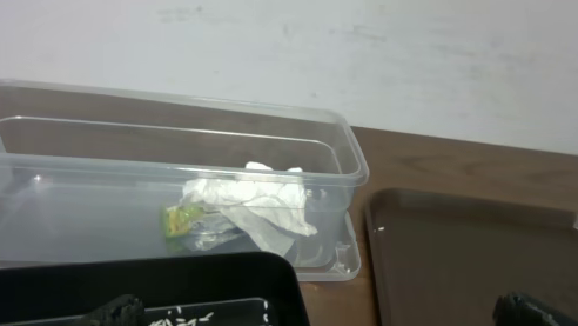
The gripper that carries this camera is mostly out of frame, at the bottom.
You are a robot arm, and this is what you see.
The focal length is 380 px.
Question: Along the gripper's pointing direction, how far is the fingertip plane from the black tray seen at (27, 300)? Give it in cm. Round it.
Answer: Approx. 12 centimetres.

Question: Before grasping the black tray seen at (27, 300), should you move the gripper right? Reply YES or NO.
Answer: NO

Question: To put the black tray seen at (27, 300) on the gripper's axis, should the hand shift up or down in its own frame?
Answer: Down.

